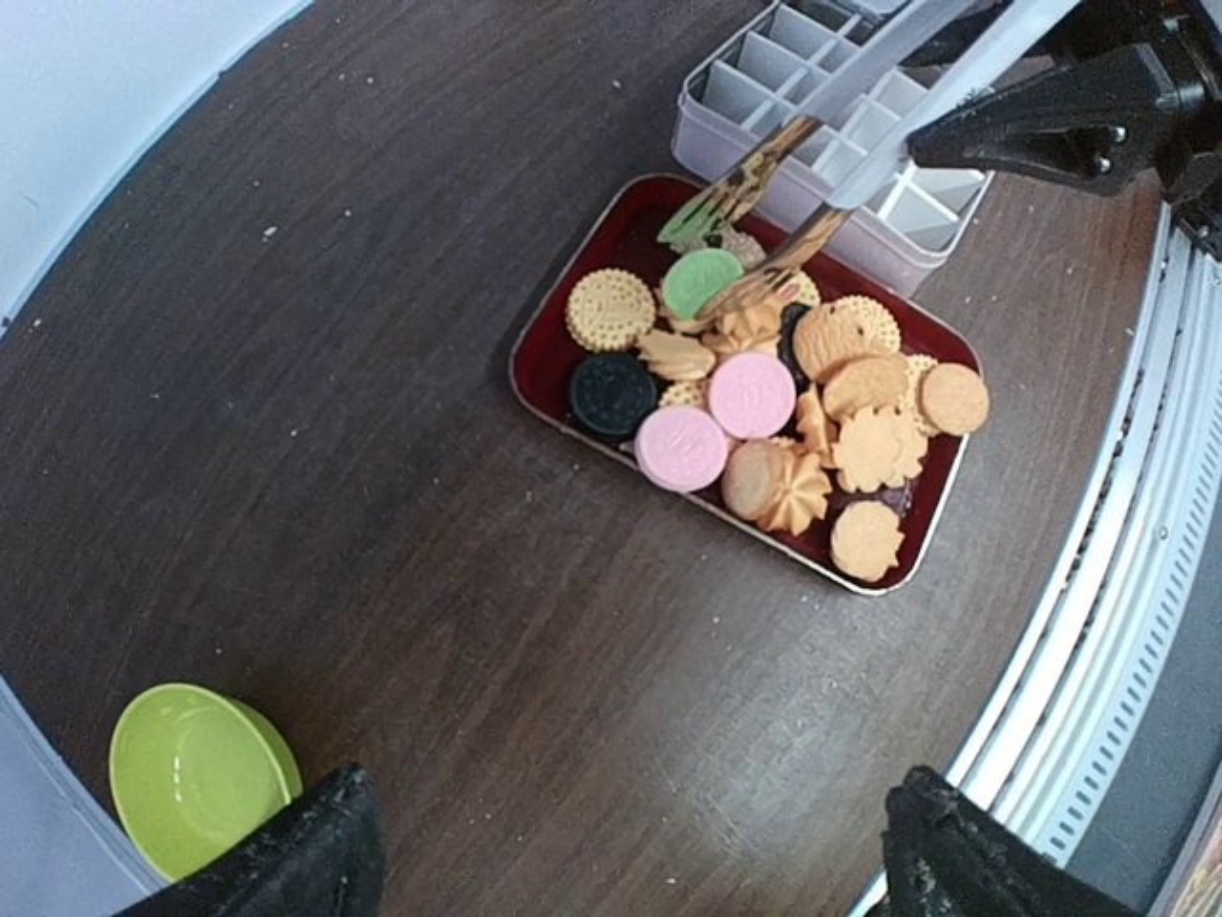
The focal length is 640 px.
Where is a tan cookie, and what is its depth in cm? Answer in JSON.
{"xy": [867, 535], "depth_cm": 31.5}
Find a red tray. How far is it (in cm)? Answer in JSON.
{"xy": [545, 358], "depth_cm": 33.6}
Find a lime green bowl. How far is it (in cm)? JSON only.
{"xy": [201, 768], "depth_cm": 27.3}
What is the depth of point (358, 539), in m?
0.32
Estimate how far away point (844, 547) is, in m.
0.31
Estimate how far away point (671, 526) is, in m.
0.33
